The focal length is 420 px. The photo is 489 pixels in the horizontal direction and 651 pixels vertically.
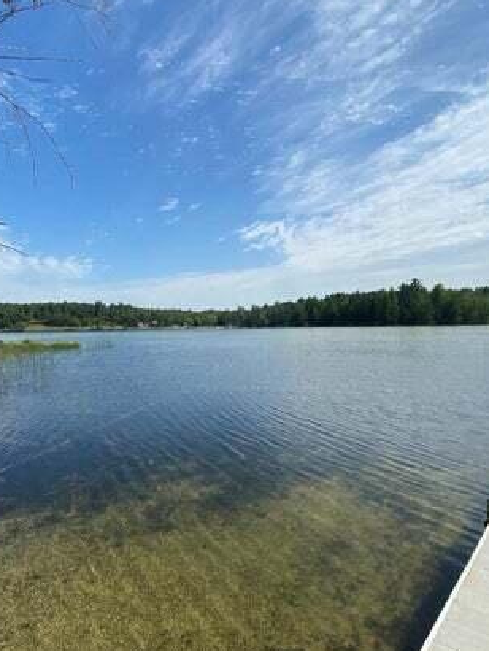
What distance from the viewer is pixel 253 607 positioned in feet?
19.0

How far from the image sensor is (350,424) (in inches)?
625

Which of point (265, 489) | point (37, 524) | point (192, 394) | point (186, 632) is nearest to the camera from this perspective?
point (186, 632)

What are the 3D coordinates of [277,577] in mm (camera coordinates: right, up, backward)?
(534, -4228, -6583)

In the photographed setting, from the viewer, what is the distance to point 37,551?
739cm

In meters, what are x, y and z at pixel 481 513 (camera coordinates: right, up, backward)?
(5.01, -4.04, -8.65)

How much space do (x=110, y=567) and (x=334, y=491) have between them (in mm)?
5536

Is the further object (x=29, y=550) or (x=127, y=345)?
(x=127, y=345)

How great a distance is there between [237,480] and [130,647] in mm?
6074

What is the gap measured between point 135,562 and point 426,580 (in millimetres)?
4893

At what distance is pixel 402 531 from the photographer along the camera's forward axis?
7991mm

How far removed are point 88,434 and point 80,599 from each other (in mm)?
10208

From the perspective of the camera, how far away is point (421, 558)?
707cm

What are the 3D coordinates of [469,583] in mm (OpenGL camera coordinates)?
(2866, -3333, -5128)

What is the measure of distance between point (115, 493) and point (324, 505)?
17.1 ft

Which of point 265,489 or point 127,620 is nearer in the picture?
point 127,620

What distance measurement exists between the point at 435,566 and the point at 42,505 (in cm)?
853

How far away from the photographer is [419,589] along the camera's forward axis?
6.20 meters

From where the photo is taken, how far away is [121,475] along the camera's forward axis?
11394 mm

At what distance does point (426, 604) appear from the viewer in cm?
586

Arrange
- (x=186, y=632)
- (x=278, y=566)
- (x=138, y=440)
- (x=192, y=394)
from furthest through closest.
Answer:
(x=192, y=394)
(x=138, y=440)
(x=278, y=566)
(x=186, y=632)

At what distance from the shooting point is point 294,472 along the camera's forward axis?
37.2 feet

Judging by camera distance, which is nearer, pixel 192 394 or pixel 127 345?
pixel 192 394
